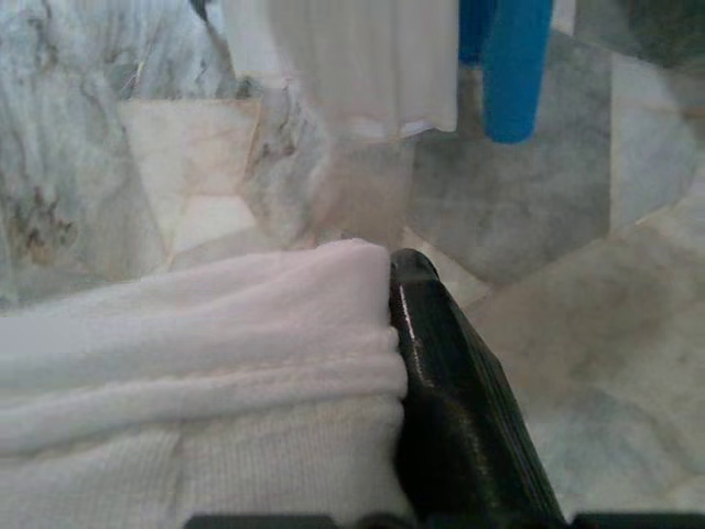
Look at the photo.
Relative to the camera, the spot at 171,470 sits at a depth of 64 millimetres.
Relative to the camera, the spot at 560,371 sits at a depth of 634 millimetres.
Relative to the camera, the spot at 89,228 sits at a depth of 849 millimetres.
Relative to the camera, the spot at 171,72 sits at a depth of 923 millimetres.
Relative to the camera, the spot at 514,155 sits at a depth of 719 millimetres.
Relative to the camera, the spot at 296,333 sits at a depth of 63 millimetres.
